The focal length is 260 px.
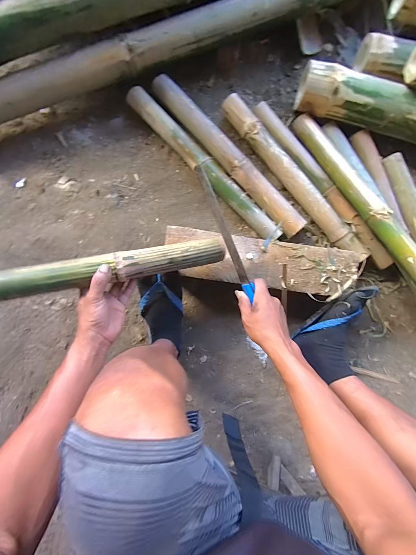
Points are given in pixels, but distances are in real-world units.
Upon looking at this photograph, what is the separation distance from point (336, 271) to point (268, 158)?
12.33 inches

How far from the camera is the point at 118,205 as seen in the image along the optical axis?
2.165 feet

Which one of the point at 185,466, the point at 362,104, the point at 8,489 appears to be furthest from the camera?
the point at 362,104

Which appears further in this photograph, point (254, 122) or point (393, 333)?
point (393, 333)

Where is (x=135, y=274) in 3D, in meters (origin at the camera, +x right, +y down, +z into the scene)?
(-0.126, -0.005, 0.454)

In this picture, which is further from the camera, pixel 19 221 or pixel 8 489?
pixel 19 221

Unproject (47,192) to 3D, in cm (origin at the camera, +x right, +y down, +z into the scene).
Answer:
(-40.5, -21.4, 66.0)

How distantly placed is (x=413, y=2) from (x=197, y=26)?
19.50 inches

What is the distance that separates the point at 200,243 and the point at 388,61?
64.3cm

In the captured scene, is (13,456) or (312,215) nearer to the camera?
(13,456)

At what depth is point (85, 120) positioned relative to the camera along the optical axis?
687mm

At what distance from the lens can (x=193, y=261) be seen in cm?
48.7

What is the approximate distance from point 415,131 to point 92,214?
810mm

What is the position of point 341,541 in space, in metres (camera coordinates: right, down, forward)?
(0.180, 0.357, 0.354)

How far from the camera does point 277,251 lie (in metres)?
0.581

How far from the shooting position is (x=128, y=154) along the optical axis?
0.681m

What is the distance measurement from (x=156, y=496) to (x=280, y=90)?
0.870 meters

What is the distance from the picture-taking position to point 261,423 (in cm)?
66.3

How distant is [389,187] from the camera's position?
64.6cm

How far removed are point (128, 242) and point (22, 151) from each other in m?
0.368

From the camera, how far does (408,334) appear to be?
2.275ft

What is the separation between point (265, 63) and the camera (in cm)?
70.7

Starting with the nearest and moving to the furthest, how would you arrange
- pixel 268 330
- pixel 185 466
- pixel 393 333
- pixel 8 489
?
pixel 185 466, pixel 8 489, pixel 268 330, pixel 393 333
